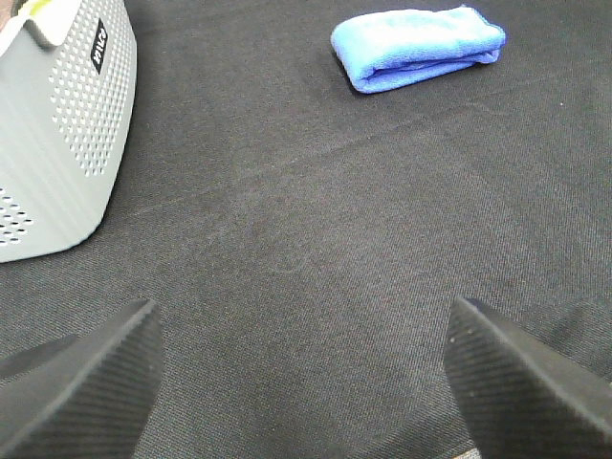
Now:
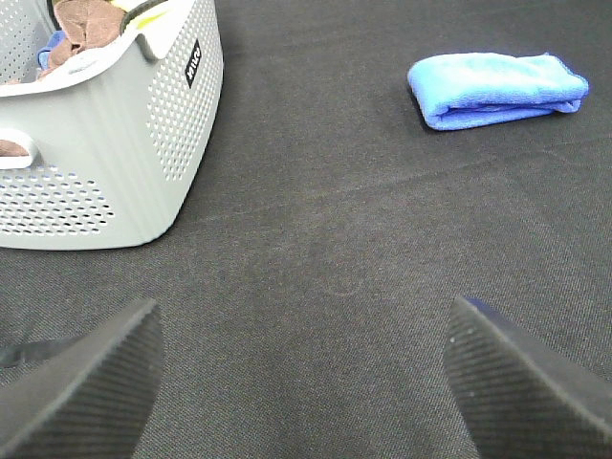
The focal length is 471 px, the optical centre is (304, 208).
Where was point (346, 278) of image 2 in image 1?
[291, 254]
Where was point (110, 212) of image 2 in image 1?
[27, 219]
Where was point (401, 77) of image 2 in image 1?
[324, 42]
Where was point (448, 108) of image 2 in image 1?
[374, 70]
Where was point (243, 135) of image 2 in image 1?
[167, 118]
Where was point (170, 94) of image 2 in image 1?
[76, 82]
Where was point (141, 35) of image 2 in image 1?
[29, 21]
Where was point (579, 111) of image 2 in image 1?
[499, 60]
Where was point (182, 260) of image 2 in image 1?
[116, 259]
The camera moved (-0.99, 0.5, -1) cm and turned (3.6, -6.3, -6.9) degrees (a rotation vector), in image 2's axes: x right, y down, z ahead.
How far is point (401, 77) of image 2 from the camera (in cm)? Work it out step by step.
Match in image 1: (324, 42)
Lens distortion: small
With the camera's turn undone = (324, 42) rotated by (-3.6, 6.3, 6.9) degrees = (393, 79)
Disparity in x = 393 - 401 = -8 px, too small to triangulate
Depth: about 60.4 cm
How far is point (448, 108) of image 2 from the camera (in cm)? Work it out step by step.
Match in image 1: (374, 70)
Lens distortion: small
With the camera's turn undone = (374, 70) rotated by (-3.6, 6.3, 6.9) degrees = (441, 111)
Disparity in x = 441 - 448 = -7 px, too small to triangulate
Depth: about 51.1 cm
